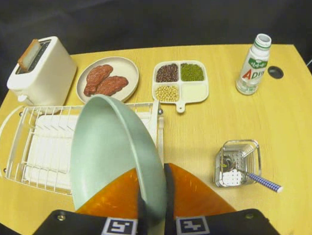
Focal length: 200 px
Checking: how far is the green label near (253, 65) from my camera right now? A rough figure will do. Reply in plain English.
Somewhere near 16 inches.
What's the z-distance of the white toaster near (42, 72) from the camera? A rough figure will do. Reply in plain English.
About 17 inches from the camera.
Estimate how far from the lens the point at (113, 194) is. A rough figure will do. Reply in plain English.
Roughly 4 inches.
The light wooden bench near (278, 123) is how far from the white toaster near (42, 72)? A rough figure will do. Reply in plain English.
About 25 inches apart.
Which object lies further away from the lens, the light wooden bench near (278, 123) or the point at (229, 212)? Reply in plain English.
It's the light wooden bench near (278, 123).
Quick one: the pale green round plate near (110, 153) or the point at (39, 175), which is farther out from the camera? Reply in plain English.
The farther one is the point at (39, 175).
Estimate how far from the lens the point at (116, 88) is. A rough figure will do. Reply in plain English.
The point at (116, 88) sits about 22 inches away.
